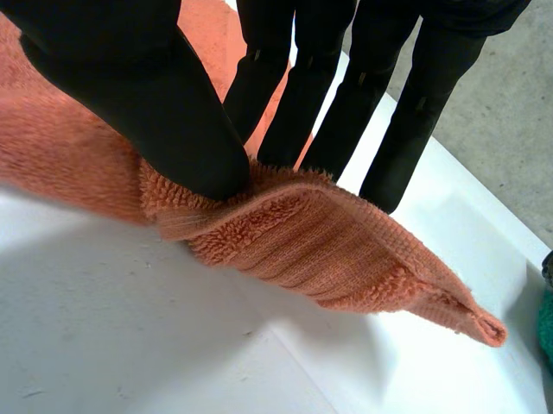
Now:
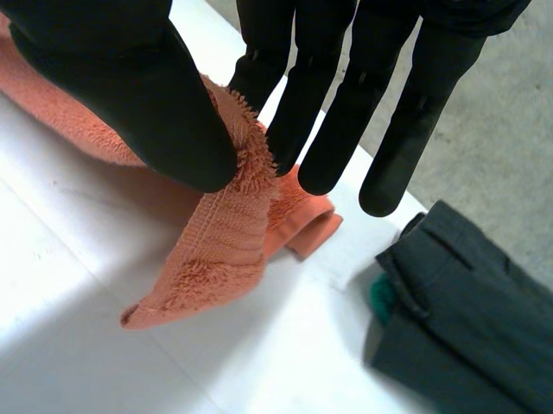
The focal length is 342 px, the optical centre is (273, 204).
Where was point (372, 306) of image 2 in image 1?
[540, 355]
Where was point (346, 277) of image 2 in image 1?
[498, 311]
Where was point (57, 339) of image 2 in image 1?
[189, 366]
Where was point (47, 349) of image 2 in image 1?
[178, 382]
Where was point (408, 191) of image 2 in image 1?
[516, 217]
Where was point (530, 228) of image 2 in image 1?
out of view
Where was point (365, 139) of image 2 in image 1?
[465, 154]
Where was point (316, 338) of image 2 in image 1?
[493, 396]
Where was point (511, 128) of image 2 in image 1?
out of view
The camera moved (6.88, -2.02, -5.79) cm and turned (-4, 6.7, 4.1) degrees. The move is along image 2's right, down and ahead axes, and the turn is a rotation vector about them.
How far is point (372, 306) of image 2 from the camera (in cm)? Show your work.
Match in image 1: (540, 355)
Lens distortion: small
Corrected for the turn = (540, 355) rotated by (4, -6.7, -4.1) degrees = (483, 301)
Shift in x = 483 − 372 = 111 px
Pixels from centre = 483 − 273 = 210 px
Depth = (focal length × move right − pixels from centre × move ahead) / shift = (342 × 6.88 − 210 × (-5.79)) / 111 = (2352.96 − (-1215.9)) / 111 = 3568.86 / 111 = 32.2 cm
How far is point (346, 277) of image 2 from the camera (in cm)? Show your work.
Match in image 1: (498, 311)
Lens distortion: small
Corrected for the turn = (498, 311) rotated by (4, -6.7, -4.1) degrees = (447, 266)
Shift in x = 447 − 346 = 101 px
Pixels from centre = 447 − 273 = 174 px
Depth = (focal length × move right − pixels from centre × move ahead) / shift = (342 × 6.88 − 174 × (-5.79)) / 101 = (2352.96 − (-1007.46)) / 101 = 3360.42 / 101 = 33.3 cm
